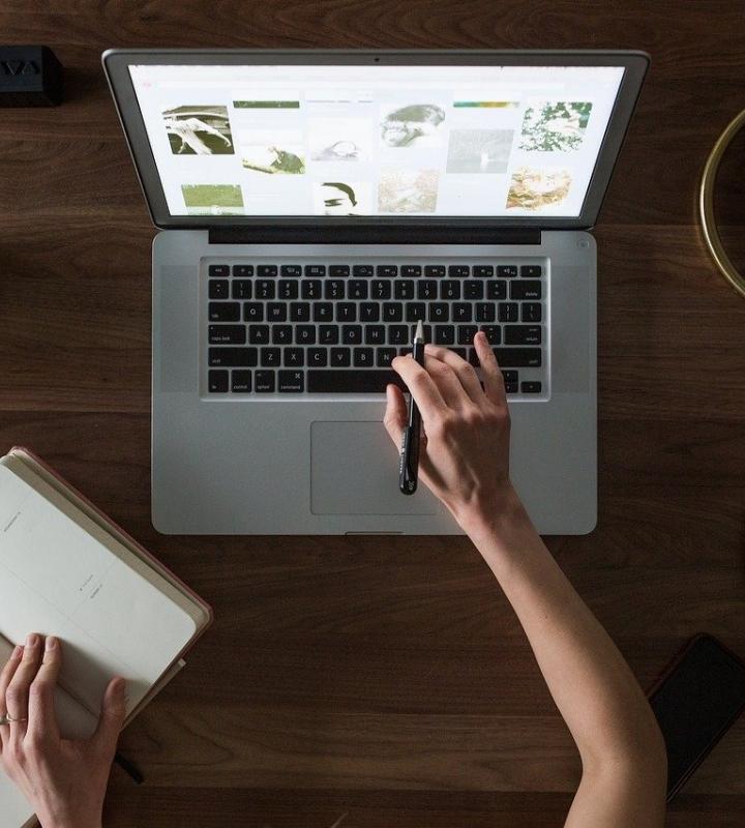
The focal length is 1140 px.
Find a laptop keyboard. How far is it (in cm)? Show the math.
Position in the image: (366, 322)
Edge pixels: (205, 328), (546, 309)
Apparent size = sqrt((546 - 205)**2 + (328 - 309)**2) = 342 px
Real size ~ 27.5 cm
Distance from the camera = focal length * real size / apparent size = 1140 * 27.5 / 342 = 91.7 cm
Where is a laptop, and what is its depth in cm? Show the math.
Position in the image: (363, 264)
Edge pixels: (152, 521), (562, 53)
Apparent size = sqrt((562 - 152)**2 + (521 - 53)**2) = 622 px
Real size ~ 49.9 cm
Distance from the camera = focal length * real size / apparent size = 1140 * 49.9 / 622 = 91.5 cm
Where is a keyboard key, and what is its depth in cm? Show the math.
Position in the image: (351, 381)
Edge pixels: (307, 382), (401, 381)
Apparent size = sqrt((401 - 307)**2 + (382 - 381)**2) = 94 px
Real size ~ 7.6 cm
Distance from the camera = focal length * real size / apparent size = 1140 * 7.6 / 94 = 92.2 cm
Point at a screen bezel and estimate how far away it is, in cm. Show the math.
Position in the image: (375, 57)
Edge pixels: (122, 123), (627, 127)
Apparent size = sqrt((627 - 122)**2 + (127 - 123)**2) = 505 px
Real size ~ 34.9 cm
Distance from the camera = focal length * real size / apparent size = 1140 * 34.9 / 505 = 78.8 cm
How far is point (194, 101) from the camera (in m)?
0.81
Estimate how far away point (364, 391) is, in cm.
91.8
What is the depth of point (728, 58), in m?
0.94
